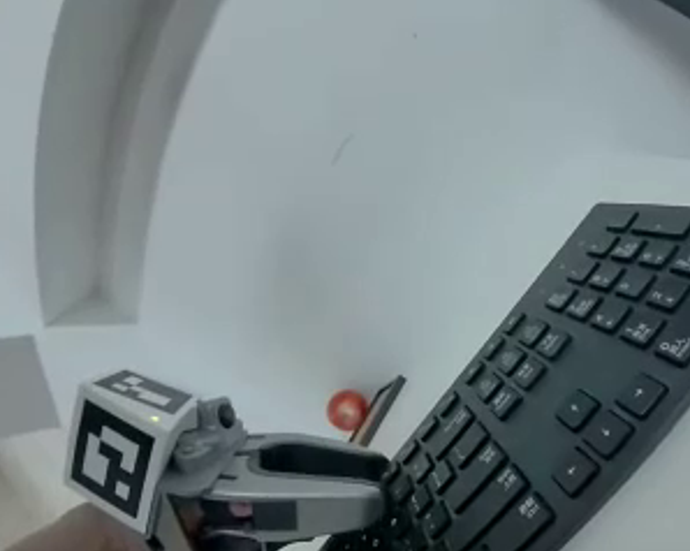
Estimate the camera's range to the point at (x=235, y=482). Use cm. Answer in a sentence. Seen from the camera, the point at (x=235, y=482) lies at a depth of 17.4 centimetres.
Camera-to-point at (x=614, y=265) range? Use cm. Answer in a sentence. Relative to the camera, the point at (x=614, y=265) sits at a depth of 13.4 centimetres.
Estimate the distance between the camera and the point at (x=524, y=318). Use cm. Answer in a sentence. The point at (x=524, y=318) lies at roughly 17.1 centimetres from the camera.
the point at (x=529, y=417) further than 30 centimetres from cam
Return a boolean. false
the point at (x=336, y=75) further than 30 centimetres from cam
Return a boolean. true
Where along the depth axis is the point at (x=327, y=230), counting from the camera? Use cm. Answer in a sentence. Measured from the camera, the point at (x=327, y=230) is 56.8 centimetres away.
